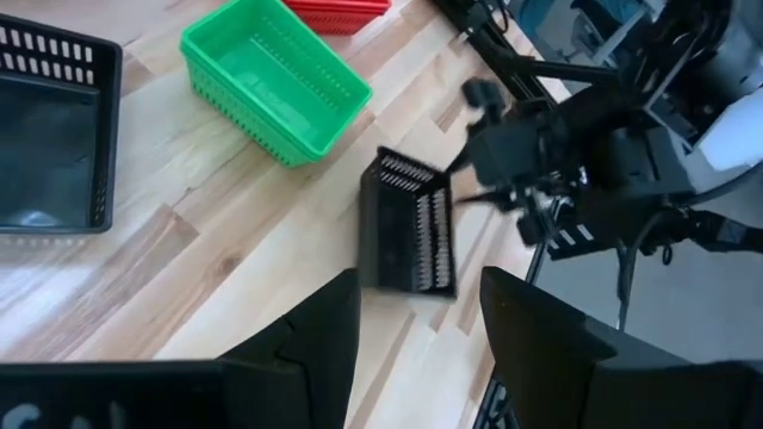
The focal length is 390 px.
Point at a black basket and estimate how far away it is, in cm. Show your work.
Pixel: (407, 263)
Opposite edges: (406, 291), (411, 158)
Size in the image = √((411 − 406)² + (291 − 158)²) = 133 px
Physical size ≈ 15.4 cm
Distance = focal length × physical size / size in the image = 390 × 15.4 / 133 = 45.2 cm
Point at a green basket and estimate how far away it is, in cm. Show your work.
Pixel: (268, 73)
Opposite edges: (233, 120), (309, 28)
Size in the image = √((309 − 233)² + (120 − 28)²) = 119 px
Physical size ≈ 12.3 cm
Distance = focal length × physical size / size in the image = 390 × 12.3 / 119 = 40.3 cm
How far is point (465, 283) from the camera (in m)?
0.508
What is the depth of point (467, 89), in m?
0.398
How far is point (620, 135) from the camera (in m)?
0.291
